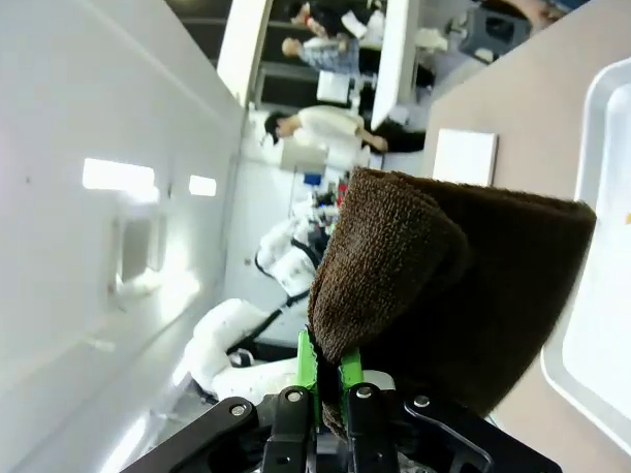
<question>Please report the distance between the lens and the tray at [614, 295].</question>
<answer>0.29 metres</answer>
<question>Please report the distance between the lens and the surface at [579, 182].</question>
<answer>0.35 metres</answer>
<question>Please report the distance between the lens and the surface at [211, 96].</question>
<answer>4.29 metres</answer>
<question>Please report the distance between the lens and the surface at [315, 159].</question>
<answer>6.09 metres</answer>
<question>Please report the distance between the lens and the surface at [613, 356].</question>
<answer>0.28 metres</answer>
<question>Please report the distance between the lens and the surface at [150, 412].</question>
<answer>3.27 metres</answer>
<question>How far away from the viewer does the surface at [5, 144] sit?</question>
<answer>1.30 metres</answer>
